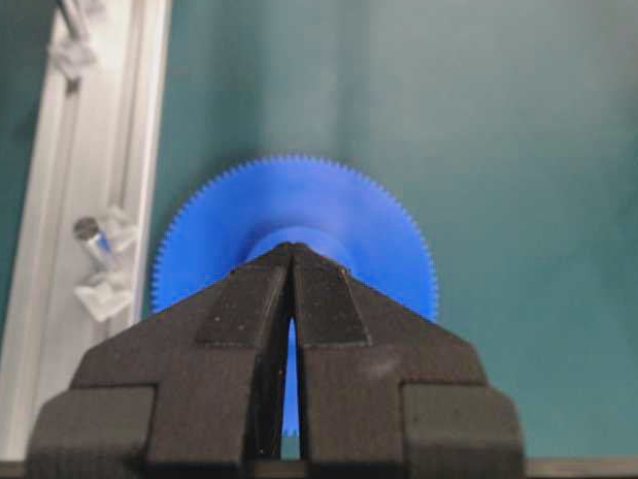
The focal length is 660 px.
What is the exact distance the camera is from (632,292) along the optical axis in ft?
1.299

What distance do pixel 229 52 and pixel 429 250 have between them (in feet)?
0.577

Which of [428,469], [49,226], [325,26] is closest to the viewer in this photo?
[428,469]

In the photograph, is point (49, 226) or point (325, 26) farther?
point (325, 26)

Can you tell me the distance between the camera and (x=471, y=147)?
0.414 m

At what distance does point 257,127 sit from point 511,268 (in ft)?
0.570

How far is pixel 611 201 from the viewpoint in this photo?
1.363 feet

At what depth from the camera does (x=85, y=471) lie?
2.87 inches

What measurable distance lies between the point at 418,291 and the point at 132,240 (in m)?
0.158

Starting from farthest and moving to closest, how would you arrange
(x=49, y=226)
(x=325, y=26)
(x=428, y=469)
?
(x=325, y=26) > (x=49, y=226) > (x=428, y=469)

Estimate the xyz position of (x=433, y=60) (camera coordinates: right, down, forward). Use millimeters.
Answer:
(76, -118, 434)

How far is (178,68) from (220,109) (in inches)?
1.50

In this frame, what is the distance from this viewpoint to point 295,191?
376mm

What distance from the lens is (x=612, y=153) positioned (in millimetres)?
428

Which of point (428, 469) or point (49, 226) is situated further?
point (49, 226)

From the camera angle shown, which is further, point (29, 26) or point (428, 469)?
point (29, 26)

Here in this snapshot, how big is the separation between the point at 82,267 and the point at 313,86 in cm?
18.1

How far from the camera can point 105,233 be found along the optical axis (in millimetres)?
331

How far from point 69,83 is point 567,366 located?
1.053 feet

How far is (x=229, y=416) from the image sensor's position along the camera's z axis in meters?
0.084

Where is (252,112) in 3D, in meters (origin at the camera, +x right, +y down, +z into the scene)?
(-0.041, -0.078, 0.400)

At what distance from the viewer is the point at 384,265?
370 mm

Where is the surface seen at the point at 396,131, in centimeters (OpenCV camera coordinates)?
(4.8, -6.7, 41.0)
